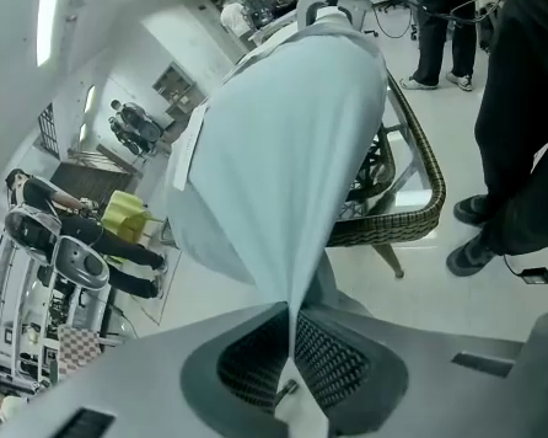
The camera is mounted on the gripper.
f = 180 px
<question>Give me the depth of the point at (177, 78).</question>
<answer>Roughly 301.3 centimeters.</answer>
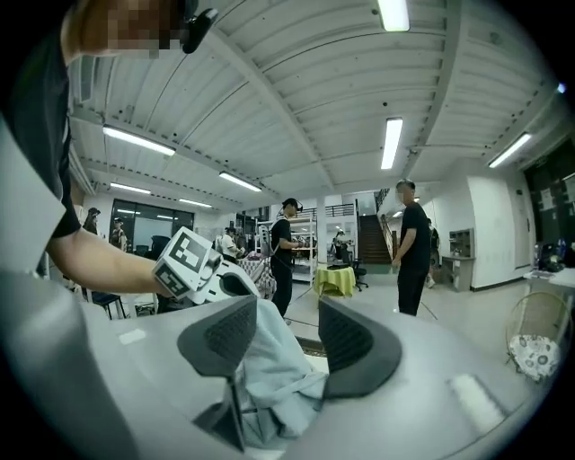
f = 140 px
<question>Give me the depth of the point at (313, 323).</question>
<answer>Roughly 168.4 centimeters.</answer>
